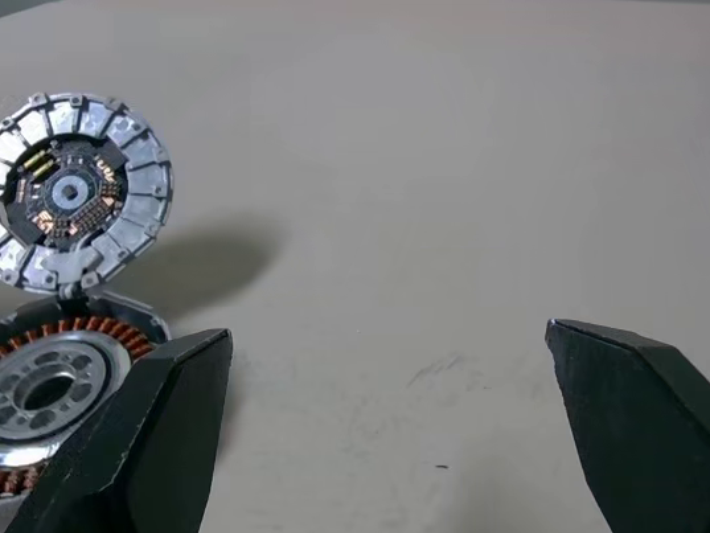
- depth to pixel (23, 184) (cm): 21.9
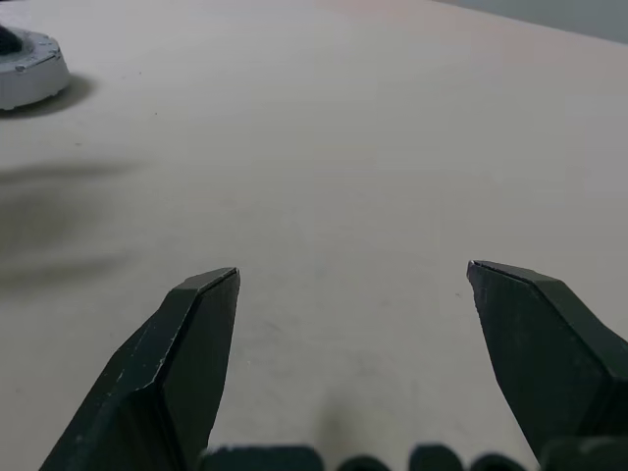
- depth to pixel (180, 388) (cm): 6.5
